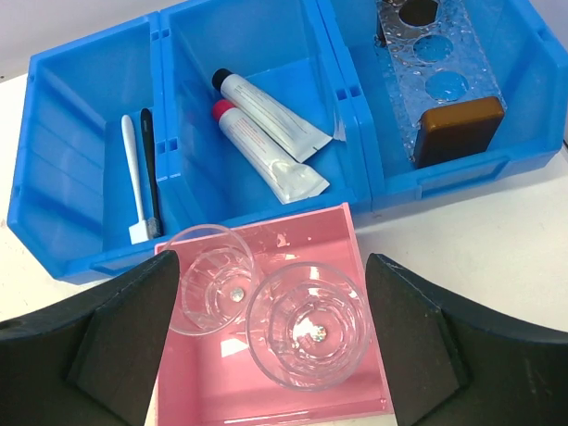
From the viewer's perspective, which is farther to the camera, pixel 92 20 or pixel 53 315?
pixel 92 20

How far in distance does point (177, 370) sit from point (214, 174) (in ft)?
0.60

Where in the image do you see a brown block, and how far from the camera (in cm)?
(458, 130), 29.2 cm

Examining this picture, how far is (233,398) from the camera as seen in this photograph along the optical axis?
12.35 inches

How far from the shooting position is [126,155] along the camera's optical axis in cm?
44.3

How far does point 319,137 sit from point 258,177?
7.6cm

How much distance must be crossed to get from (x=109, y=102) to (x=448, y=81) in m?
0.38

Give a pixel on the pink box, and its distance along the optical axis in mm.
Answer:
[350,236], 273 mm

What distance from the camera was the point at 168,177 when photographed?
283 millimetres

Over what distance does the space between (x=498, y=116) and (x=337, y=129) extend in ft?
0.42

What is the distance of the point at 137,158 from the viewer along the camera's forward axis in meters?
0.43

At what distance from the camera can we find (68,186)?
373 mm

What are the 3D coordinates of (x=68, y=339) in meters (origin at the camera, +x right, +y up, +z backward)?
(-0.042, -0.025, -0.070)

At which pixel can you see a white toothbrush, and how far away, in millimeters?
[133, 170], 419 millimeters

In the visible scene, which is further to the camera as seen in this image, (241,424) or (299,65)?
(299,65)

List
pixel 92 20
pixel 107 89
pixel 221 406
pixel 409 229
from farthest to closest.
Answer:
1. pixel 92 20
2. pixel 107 89
3. pixel 409 229
4. pixel 221 406

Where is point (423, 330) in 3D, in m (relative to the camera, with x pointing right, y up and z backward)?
(0.035, -0.029, -0.091)

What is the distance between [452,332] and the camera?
0.08m

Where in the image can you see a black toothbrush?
[149, 162]

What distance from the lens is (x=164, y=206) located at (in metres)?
0.40

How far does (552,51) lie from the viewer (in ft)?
0.86
